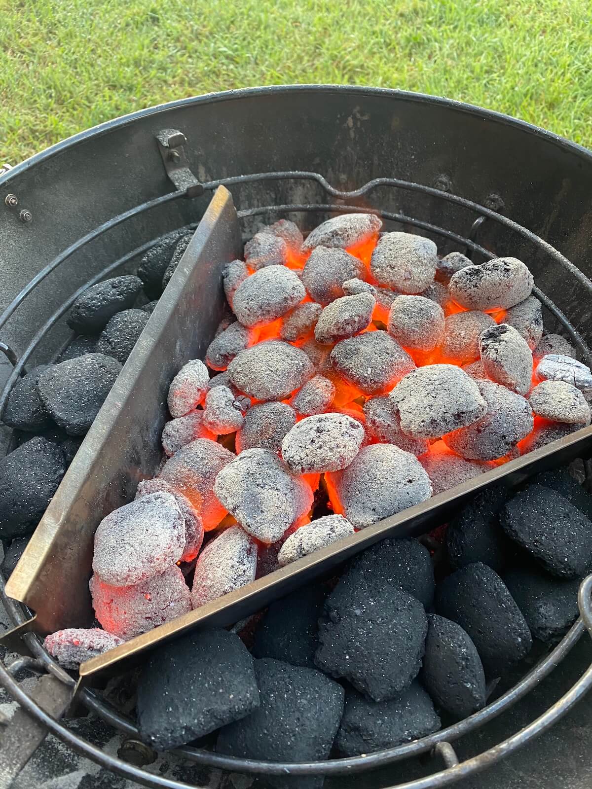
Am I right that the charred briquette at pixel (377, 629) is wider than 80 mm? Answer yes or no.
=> no
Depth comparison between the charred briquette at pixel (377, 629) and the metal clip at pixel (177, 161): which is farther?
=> the metal clip
